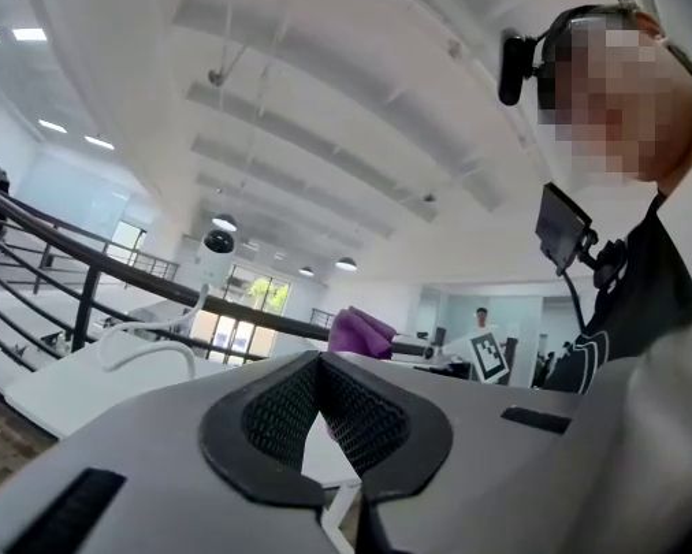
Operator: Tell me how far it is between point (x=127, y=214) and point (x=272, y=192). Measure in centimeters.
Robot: My estimate is 391.1 cm.
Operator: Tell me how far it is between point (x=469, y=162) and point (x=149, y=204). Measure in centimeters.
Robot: My estimate is 713.1 cm.
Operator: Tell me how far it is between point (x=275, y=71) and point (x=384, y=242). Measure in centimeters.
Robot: My estimate is 511.6 cm.
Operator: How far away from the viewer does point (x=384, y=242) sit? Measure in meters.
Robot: Somewhere near 6.237 m.
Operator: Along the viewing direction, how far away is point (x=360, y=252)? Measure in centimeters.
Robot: I'd estimate 701.7 cm.
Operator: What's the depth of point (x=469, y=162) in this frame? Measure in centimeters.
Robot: About 285.0 cm.
